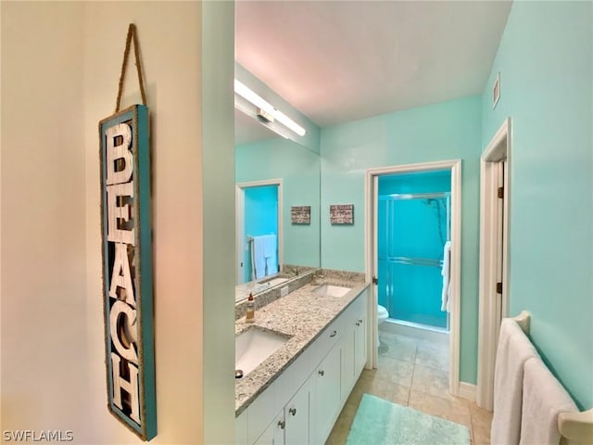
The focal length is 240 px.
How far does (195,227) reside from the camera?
22.7 inches

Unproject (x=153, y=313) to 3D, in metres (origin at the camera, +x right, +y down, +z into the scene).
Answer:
(-0.39, 0.25, 0.67)

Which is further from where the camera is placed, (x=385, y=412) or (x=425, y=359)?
(x=425, y=359)

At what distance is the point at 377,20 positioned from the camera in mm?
1234

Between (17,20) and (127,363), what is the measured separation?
109cm

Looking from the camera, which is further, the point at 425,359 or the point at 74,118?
the point at 425,359

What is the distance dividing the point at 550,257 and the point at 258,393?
3.58 feet

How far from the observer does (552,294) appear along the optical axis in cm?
77

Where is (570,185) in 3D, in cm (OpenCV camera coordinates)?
(75, -10, 66)

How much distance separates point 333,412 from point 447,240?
288cm

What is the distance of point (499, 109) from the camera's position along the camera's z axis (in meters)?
1.43

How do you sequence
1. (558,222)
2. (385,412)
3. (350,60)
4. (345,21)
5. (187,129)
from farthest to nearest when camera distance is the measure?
(385,412), (350,60), (345,21), (558,222), (187,129)

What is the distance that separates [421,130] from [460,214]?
0.82m

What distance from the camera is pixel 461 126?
204 cm

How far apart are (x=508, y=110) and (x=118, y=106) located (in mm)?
1725

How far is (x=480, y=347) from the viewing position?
193cm

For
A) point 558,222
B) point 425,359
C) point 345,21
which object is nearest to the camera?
point 558,222

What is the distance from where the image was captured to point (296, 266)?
241 cm

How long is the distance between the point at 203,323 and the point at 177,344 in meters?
0.12

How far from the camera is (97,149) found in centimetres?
81

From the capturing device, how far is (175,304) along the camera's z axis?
2.04 feet

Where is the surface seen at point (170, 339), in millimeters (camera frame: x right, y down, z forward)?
(-333, 309, 642)

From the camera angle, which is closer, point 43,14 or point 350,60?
point 43,14
